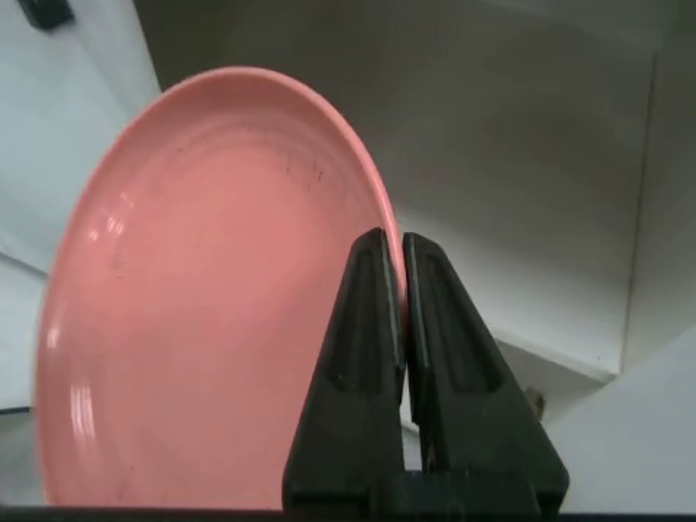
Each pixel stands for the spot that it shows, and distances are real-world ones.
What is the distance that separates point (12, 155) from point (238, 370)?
1.331ft

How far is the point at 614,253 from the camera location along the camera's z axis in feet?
1.39

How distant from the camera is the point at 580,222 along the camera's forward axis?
443mm

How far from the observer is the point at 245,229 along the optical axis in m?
0.18

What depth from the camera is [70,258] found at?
216 mm

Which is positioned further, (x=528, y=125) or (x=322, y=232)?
(x=528, y=125)

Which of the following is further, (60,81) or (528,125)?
(528,125)

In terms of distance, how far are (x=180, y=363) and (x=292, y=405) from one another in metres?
0.06

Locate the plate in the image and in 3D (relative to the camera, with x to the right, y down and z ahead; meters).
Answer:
(205,276), at (-0.057, 0.006, 0.191)

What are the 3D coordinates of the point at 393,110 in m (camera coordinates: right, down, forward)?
(0.052, -0.167, 0.525)

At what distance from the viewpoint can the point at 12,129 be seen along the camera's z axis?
40.5 centimetres

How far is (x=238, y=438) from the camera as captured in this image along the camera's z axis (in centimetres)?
17.0

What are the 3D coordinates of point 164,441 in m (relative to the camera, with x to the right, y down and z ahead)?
(-0.073, 0.072, 0.189)

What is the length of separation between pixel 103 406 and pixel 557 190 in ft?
1.41

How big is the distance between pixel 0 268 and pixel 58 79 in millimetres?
704

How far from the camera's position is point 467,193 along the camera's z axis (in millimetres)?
457

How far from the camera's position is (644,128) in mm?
524

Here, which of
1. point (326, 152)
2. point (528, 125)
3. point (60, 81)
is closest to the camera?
point (326, 152)
